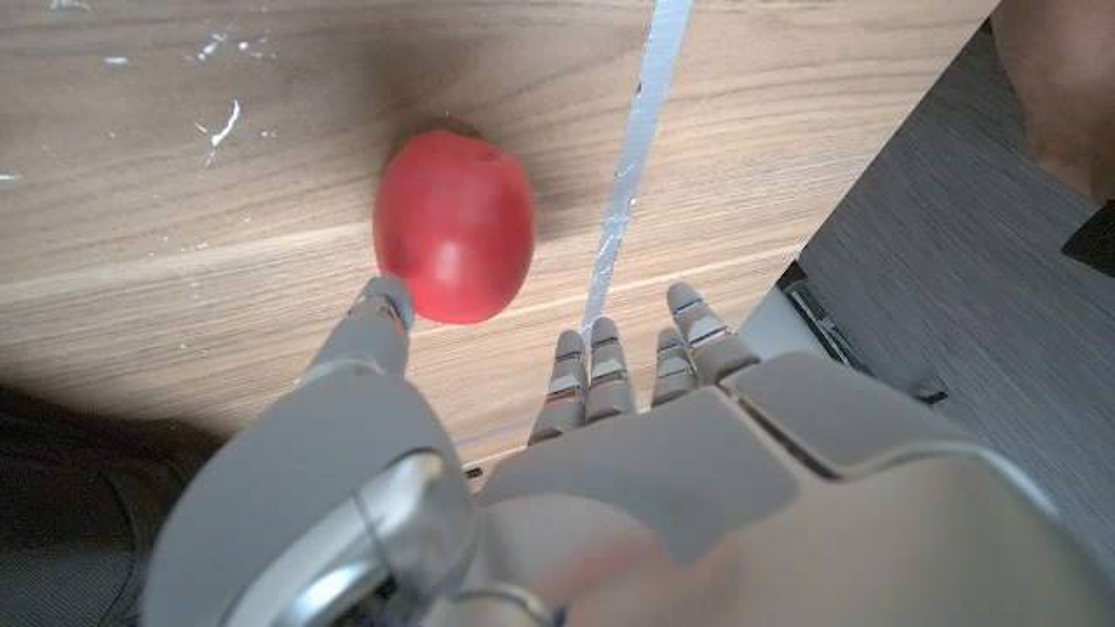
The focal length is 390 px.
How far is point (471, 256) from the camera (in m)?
0.152
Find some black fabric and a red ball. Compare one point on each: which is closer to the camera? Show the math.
Black fabric: at (94, 471), depth ≈ 22.5 cm
Red ball: at (455, 216), depth ≈ 14.6 cm
Depths: 14.6 < 22.5
Closer: red ball
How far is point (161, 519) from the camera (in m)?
0.230
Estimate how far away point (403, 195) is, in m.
0.148
